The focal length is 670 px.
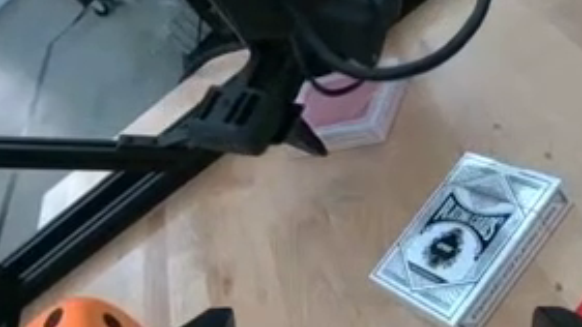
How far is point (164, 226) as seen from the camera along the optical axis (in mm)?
572

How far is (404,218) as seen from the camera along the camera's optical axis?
39.8cm

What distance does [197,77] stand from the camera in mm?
720

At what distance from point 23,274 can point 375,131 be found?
381 millimetres

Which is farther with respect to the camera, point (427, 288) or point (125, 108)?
point (125, 108)

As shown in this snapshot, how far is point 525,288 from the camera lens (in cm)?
31.4

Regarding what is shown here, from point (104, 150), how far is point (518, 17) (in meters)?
0.34

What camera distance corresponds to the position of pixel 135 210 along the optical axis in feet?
1.98

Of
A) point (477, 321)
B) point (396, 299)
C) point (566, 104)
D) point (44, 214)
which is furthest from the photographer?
point (44, 214)

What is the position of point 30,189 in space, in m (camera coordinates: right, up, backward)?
(-1.246, -0.129, -3.238)

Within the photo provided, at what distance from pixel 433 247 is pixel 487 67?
0.16 m

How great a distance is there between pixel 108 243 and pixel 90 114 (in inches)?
108.25

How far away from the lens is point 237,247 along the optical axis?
19.07 inches

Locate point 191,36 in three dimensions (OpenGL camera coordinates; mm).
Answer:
(-400, 511, -2779)

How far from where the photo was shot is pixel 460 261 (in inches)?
12.74

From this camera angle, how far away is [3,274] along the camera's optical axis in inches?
24.52

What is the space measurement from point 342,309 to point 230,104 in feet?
0.44

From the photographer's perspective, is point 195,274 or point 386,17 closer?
point 386,17

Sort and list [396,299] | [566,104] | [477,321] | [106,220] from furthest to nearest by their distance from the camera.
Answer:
[106,220] → [566,104] → [396,299] → [477,321]

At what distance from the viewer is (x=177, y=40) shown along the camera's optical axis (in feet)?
9.28

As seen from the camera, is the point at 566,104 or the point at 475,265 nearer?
the point at 475,265

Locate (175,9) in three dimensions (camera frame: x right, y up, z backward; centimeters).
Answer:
(-45.6, 60.5, -272.0)

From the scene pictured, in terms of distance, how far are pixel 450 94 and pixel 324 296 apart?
0.16 metres
